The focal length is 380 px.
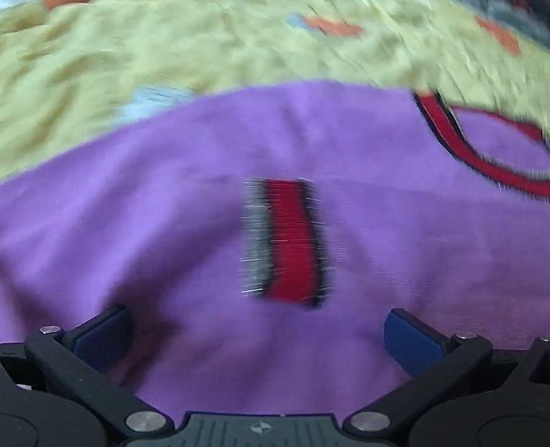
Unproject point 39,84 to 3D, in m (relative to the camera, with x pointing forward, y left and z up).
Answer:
(0.235, 0.176, 0.105)

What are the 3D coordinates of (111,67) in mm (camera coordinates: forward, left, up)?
(265, 128, 123)

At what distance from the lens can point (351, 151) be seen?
232 mm

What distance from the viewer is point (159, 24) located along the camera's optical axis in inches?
12.66

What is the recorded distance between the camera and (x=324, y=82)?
0.889ft

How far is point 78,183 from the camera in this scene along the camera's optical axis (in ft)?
0.610

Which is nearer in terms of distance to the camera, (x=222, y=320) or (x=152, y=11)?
(x=222, y=320)

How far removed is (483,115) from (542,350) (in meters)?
0.268

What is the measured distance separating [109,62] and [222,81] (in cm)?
9.9

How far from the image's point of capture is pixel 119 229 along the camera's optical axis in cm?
16.8

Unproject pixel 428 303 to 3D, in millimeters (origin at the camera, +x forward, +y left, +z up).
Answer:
(175, -75, -39)

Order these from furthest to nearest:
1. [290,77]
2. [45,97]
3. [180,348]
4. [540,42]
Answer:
[540,42]
[290,77]
[45,97]
[180,348]

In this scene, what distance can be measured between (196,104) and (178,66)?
0.061 meters

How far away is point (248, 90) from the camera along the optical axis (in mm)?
256

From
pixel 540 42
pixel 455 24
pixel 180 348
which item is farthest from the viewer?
pixel 540 42

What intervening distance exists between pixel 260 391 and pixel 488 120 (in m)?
0.281

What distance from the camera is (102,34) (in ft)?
0.979

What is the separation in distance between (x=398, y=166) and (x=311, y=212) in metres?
0.077

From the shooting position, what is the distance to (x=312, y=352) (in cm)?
15.0

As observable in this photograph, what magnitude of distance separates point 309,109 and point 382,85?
3.71 inches

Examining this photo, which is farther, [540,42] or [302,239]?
[540,42]

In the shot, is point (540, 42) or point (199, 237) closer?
point (199, 237)

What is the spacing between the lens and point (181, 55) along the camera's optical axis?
0.946ft
